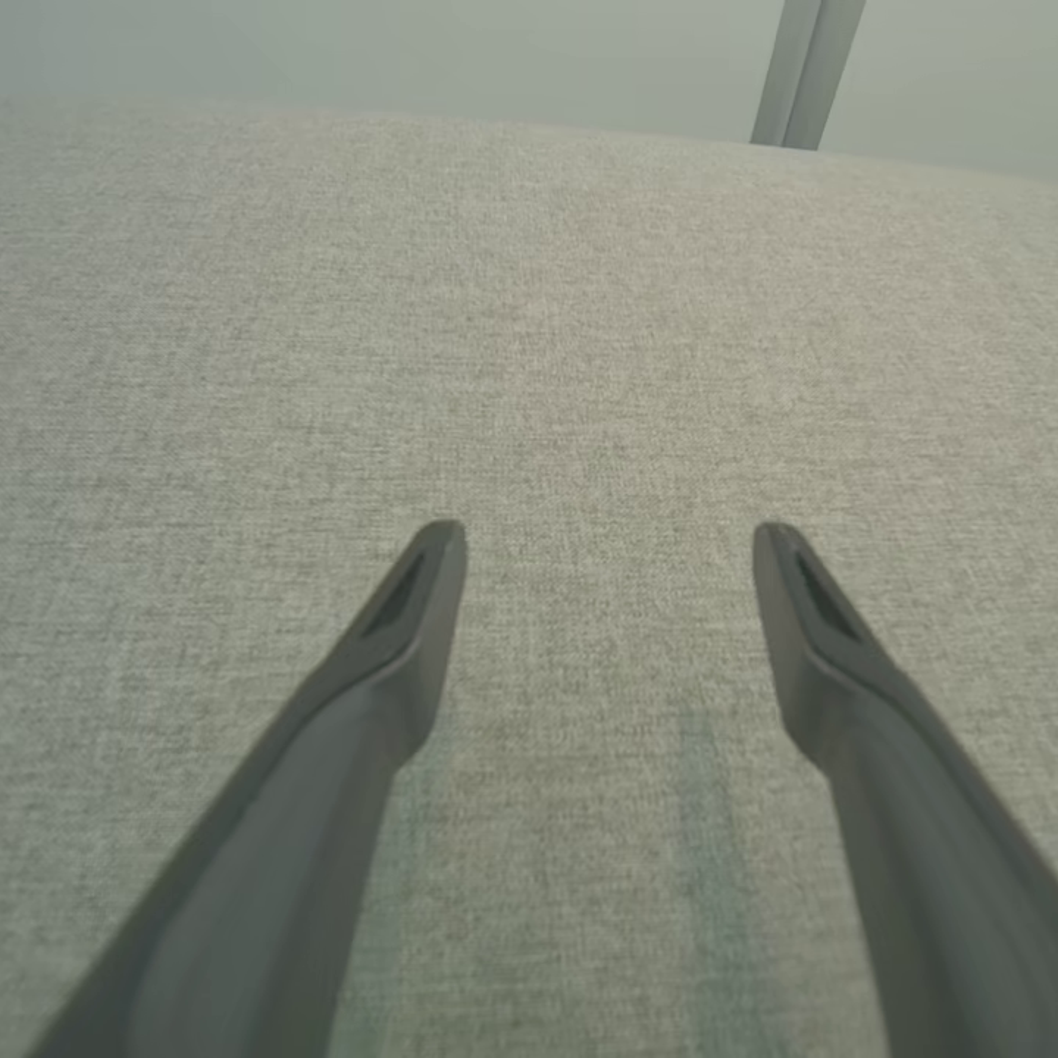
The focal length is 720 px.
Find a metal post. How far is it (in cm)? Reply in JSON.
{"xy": [808, 66], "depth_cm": 62.5}
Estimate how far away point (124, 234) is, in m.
0.211
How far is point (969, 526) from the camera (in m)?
0.169
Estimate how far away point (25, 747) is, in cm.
11.2
